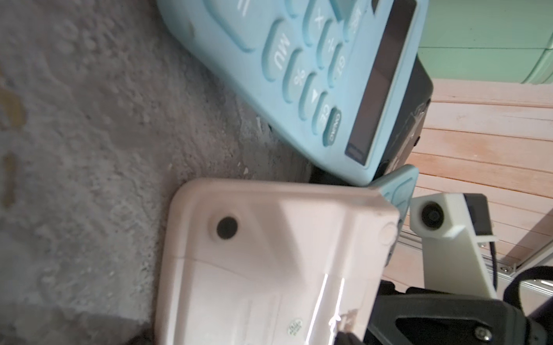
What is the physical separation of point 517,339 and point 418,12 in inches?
6.97

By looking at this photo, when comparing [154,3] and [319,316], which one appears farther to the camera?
[319,316]

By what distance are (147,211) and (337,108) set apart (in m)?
0.096

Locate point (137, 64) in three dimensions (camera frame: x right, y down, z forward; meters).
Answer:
(-0.035, -0.025, 0.064)

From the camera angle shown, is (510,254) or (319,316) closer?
(319,316)

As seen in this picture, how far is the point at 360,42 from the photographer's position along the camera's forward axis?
138mm

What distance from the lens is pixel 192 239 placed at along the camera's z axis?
3.30 inches

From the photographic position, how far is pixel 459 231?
192mm

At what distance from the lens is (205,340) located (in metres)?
0.092

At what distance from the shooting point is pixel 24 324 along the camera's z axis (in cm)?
5.0

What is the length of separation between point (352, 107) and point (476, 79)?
0.896 ft

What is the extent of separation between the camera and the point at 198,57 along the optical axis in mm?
71

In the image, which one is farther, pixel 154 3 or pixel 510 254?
pixel 510 254

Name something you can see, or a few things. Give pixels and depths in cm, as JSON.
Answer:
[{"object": "light blue calculator", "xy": [301, 57], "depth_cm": 9.7}]

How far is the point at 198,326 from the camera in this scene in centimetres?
9.0

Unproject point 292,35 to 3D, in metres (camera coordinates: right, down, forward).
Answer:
(0.004, -0.042, 0.091)

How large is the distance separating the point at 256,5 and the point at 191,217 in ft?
0.201

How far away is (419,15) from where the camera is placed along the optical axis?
0.174 m
